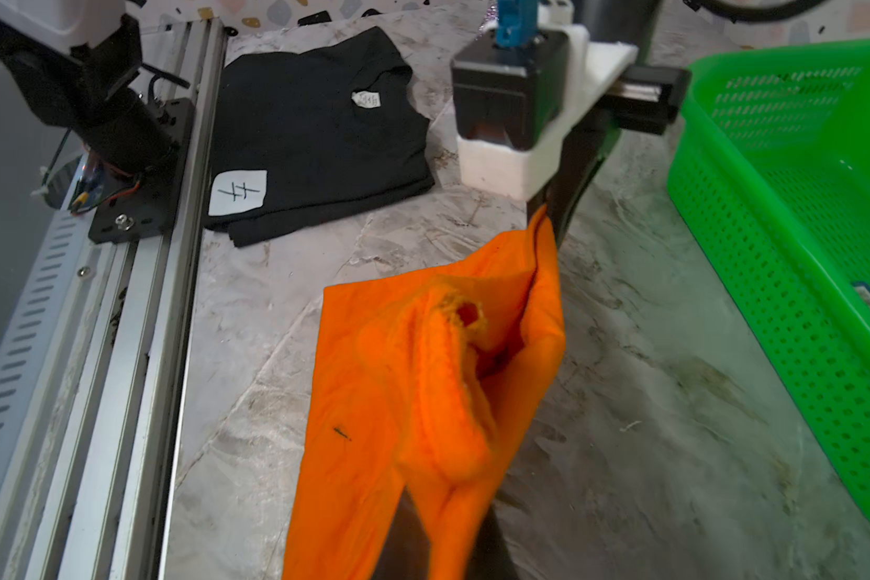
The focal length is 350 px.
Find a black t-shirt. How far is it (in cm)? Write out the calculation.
Pixel: (339, 154)
Edges: (209, 160), (409, 103)
Size in pixels = sqrt((409 - 209)**2 + (160 - 103)**2) = 208 px
True size ~ 21.7 cm
Distance from the camera = focal length * true size / size in pixels = 350 * 21.7 / 208 = 36.5 cm
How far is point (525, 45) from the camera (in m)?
0.104
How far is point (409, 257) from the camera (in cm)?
32.1
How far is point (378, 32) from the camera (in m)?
0.457
